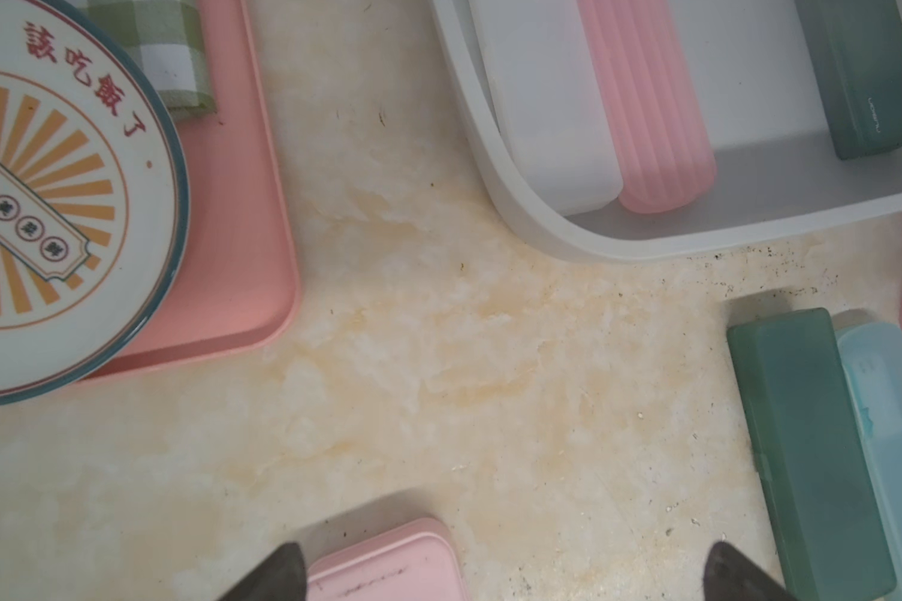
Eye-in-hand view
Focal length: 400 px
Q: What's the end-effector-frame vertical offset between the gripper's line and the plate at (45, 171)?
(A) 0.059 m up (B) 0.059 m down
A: (A) 0.059 m up
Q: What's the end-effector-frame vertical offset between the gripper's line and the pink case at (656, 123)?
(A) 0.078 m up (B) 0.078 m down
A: (A) 0.078 m up
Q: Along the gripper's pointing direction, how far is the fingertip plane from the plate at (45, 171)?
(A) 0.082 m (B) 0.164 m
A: (B) 0.164 m
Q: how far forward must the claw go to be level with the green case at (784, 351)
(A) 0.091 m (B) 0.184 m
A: (B) 0.184 m
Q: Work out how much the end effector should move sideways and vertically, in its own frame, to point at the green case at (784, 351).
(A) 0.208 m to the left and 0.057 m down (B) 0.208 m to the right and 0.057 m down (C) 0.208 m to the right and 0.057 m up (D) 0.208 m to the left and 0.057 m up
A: (B) 0.208 m to the right and 0.057 m down
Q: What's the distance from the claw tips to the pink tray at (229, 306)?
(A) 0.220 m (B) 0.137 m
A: (A) 0.220 m
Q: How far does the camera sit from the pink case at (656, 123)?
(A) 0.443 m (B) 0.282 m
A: (B) 0.282 m
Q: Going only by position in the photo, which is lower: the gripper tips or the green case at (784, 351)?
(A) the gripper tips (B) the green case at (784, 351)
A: (A) the gripper tips
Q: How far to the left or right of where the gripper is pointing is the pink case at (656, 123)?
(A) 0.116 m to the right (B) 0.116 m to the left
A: (A) 0.116 m to the right
